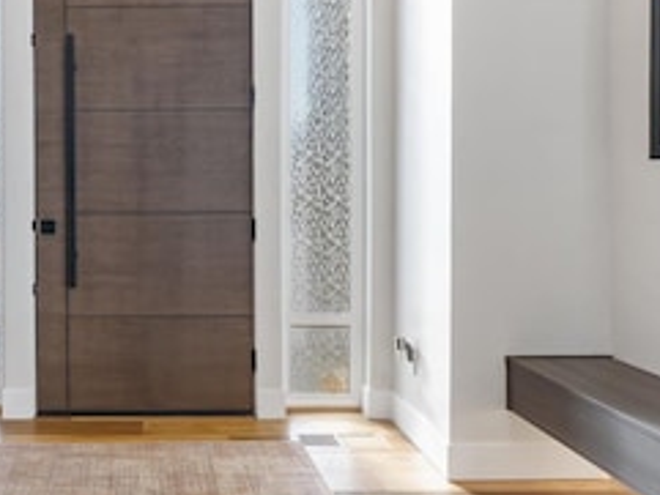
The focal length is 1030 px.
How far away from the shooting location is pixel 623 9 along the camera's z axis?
140 inches

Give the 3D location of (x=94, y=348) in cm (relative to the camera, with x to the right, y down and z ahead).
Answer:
(-101, 43, 430)

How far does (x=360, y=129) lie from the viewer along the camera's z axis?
14.8 ft

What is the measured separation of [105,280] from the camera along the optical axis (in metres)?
4.30

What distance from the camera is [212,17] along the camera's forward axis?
431 centimetres

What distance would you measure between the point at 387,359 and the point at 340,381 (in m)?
0.27

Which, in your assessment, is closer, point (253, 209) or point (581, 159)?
point (581, 159)

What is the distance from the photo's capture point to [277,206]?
4.38 metres

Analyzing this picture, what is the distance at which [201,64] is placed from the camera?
4.31 meters

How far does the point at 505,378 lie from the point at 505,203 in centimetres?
59

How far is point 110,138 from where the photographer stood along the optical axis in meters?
4.27

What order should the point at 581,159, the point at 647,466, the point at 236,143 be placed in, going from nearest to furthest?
1. the point at 647,466
2. the point at 581,159
3. the point at 236,143

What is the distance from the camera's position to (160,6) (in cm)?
427

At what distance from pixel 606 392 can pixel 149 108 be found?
2.20m

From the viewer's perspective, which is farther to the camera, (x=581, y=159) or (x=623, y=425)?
(x=581, y=159)

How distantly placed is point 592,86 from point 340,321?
153cm

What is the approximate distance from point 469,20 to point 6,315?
2.21 metres

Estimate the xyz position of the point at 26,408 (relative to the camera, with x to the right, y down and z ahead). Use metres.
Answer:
(-1.28, 0.68, 4.23)

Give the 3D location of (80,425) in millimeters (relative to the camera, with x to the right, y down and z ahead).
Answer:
(-1026, 732, 4152)

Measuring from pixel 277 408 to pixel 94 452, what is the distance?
0.93 meters

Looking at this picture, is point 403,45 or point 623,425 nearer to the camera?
point 623,425

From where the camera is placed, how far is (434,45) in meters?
3.79

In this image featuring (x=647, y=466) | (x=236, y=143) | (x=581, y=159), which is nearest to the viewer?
(x=647, y=466)
